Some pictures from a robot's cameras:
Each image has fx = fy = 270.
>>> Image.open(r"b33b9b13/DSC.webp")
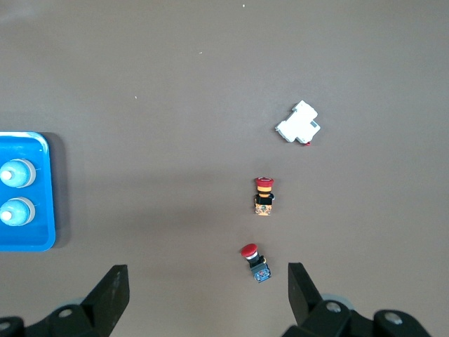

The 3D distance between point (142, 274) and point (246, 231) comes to 10.3 inches.
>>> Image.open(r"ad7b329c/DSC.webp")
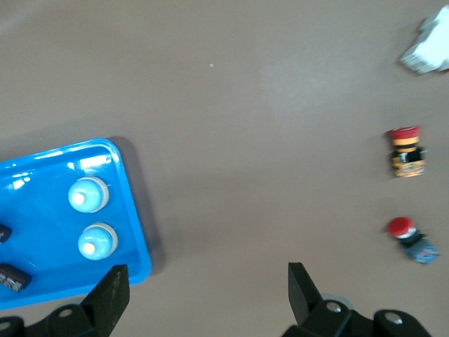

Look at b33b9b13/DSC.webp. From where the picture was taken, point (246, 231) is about 23.9 inches away.
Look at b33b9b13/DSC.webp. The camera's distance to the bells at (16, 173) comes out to 22.5 inches.
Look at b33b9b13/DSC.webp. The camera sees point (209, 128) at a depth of 23.0 inches.
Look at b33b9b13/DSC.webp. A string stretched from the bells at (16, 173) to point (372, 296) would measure 32.7 inches.
